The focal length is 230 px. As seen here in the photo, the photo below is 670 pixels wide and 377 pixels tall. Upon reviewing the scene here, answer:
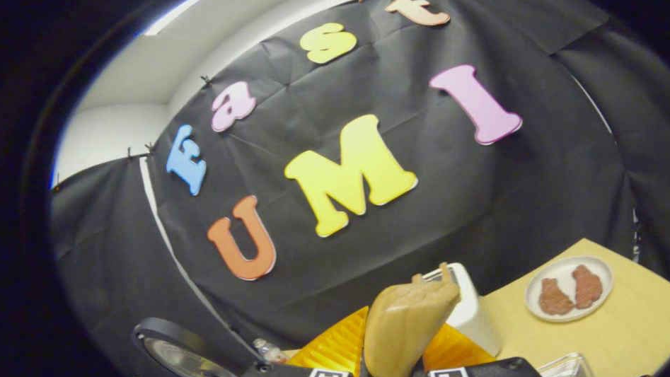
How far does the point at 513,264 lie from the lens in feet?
1.533

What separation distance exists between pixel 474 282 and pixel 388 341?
0.632m

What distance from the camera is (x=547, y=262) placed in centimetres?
41.3

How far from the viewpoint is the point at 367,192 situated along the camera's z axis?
653 mm

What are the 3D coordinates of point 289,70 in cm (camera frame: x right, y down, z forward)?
(-20.3, -52.8, 78.0)

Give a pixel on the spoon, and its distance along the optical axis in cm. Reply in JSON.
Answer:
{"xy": [405, 331], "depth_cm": 6.2}

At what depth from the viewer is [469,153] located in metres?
0.534

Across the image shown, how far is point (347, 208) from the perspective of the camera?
67.2 centimetres

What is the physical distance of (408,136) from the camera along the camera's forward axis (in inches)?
24.08

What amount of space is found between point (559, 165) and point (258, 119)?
1025 mm

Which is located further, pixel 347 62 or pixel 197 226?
pixel 197 226

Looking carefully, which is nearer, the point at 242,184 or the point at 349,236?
the point at 349,236

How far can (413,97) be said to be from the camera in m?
0.611

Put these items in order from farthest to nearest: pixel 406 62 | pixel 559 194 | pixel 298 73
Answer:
pixel 298 73, pixel 406 62, pixel 559 194

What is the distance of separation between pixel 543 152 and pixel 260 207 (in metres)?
0.928

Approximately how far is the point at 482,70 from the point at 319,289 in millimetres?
960

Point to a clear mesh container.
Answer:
(566, 375)

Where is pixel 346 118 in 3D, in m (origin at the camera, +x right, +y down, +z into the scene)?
(0.027, -0.251, 0.693)

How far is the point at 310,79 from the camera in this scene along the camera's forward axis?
0.745 m
